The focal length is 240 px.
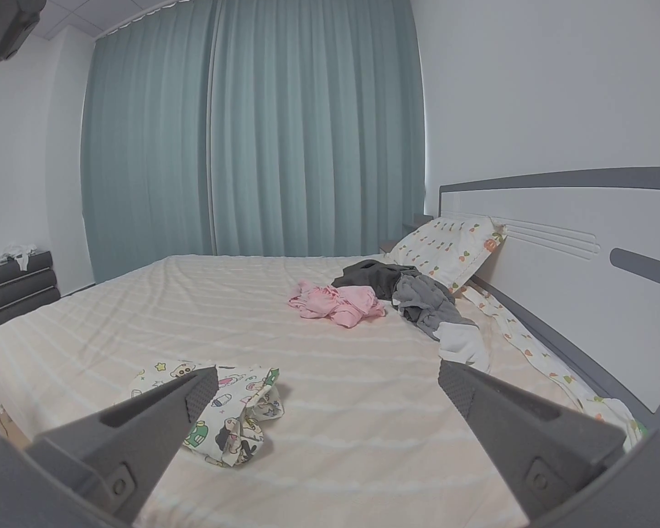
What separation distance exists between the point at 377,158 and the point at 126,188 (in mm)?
2234

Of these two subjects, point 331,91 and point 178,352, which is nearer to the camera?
point 178,352

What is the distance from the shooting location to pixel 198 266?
1354 mm

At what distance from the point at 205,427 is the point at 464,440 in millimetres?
402

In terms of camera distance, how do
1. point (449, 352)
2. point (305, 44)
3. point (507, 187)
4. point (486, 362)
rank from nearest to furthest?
point (486, 362) → point (449, 352) → point (507, 187) → point (305, 44)

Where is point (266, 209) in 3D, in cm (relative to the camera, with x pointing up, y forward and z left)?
(41.5, 175.9, 49.4)

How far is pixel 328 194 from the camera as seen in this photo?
171.8 cm

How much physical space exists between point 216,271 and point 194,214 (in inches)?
31.53

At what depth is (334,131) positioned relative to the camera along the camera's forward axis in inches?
63.33

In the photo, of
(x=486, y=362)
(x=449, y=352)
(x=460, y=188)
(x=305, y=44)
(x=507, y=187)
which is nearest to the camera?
(x=486, y=362)

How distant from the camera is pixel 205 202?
5.666ft

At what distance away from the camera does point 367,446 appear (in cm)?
31.5

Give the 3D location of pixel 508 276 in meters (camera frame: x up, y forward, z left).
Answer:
(-0.050, 0.737, -0.648)

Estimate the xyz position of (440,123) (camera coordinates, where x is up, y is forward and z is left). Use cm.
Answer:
(91.4, 132.6, -73.7)

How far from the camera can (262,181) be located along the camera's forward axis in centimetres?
170.0

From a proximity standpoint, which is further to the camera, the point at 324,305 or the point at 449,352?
the point at 324,305

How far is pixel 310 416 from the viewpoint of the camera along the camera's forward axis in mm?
379

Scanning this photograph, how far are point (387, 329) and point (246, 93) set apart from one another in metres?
1.919

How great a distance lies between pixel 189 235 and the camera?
70.08 inches

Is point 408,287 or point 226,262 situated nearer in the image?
point 408,287

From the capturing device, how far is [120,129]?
1530mm

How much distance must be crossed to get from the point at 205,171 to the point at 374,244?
1.494 meters

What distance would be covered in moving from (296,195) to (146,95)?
173.5 centimetres
